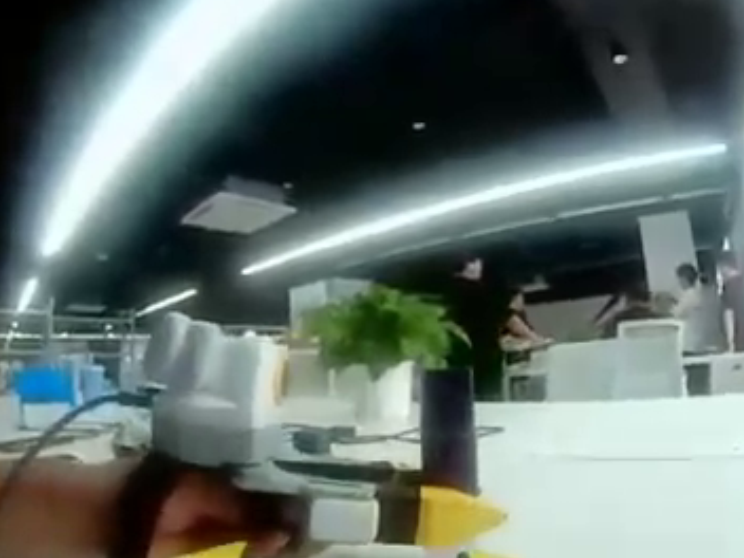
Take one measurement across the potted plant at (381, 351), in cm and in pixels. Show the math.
True size ≈ 28.7 cm
Edges: (341, 377), (444, 311)
Size in the image = √((444 - 341)² + (377 - 311)²) = 122 px
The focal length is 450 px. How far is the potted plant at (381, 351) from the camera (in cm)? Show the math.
Distance = focal length × true size / size in the image = 450 × 28.7 / 122 = 105.9 cm
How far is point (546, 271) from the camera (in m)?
5.162
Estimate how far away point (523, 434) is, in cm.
71.5
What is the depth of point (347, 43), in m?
2.207
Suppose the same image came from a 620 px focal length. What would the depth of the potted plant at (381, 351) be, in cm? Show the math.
Distance = focal length × true size / size in the image = 620 × 28.7 / 122 = 145.9 cm
